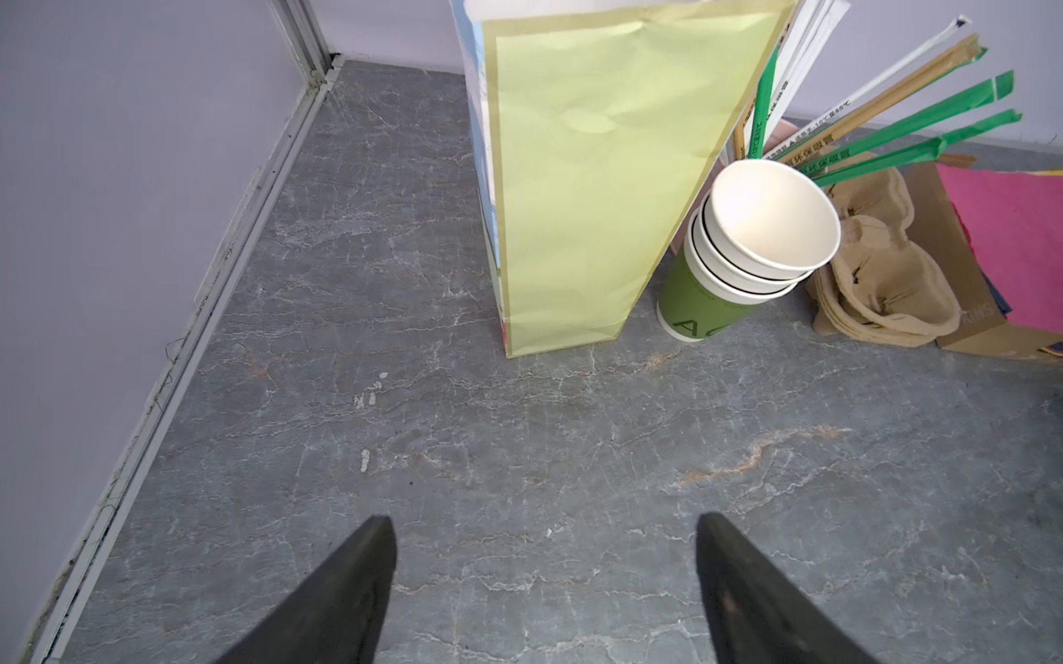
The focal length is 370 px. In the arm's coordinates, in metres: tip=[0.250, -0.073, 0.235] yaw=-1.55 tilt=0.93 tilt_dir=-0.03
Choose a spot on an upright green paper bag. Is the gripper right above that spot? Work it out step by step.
Upright green paper bag: at (599, 190)
Where the gripper would land: (512, 533)
Error right in the picture ≈ 0.034 m
Error up in the picture ≈ 0.141 m
Picture right, in the arm's axes = (cos(yaw), sin(yaw)) = (cos(-1.55), sin(-1.55)) = (0.021, -1.000)
Picture up, in the arm's axes = (-sin(yaw), cos(yaw)) = (1.000, 0.021)
Move = error right × picture right + error up × picture up = 0.034 × (0.021, -1.000) + 0.141 × (1.000, 0.021) = (0.142, -0.031) m
Goal = tip + move = (0.250, -0.073) + (0.142, -0.031) = (0.392, -0.104) m
Length of the move = √(0.142² + (-0.031)²) = 0.145 m
Lined up (within 0.02 m)? 0.145 ≥ 0.02, so no
